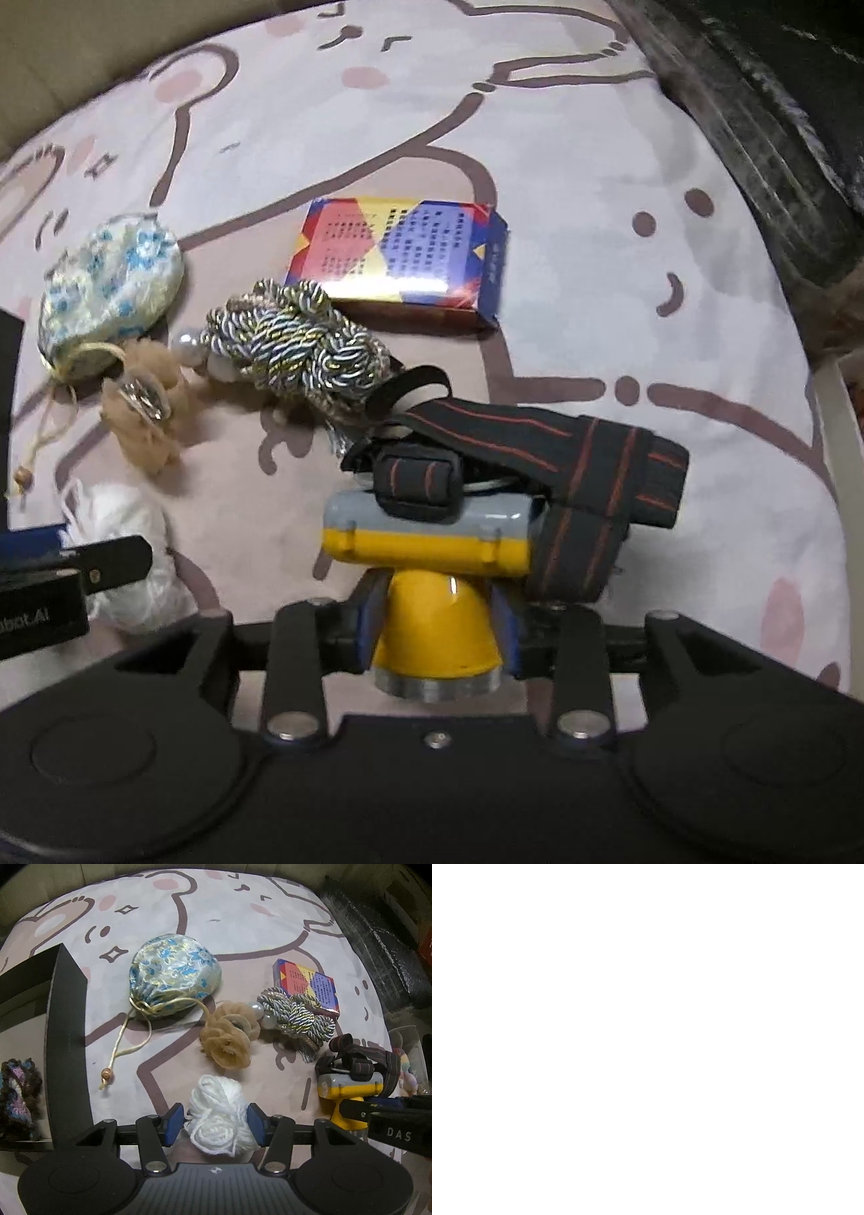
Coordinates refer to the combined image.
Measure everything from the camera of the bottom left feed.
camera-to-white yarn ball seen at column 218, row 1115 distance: 0.121 m
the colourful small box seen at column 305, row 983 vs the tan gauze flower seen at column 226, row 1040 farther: the colourful small box
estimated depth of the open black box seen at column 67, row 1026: 0.132 m
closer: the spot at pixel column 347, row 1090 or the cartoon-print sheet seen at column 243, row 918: the spot at pixel column 347, row 1090
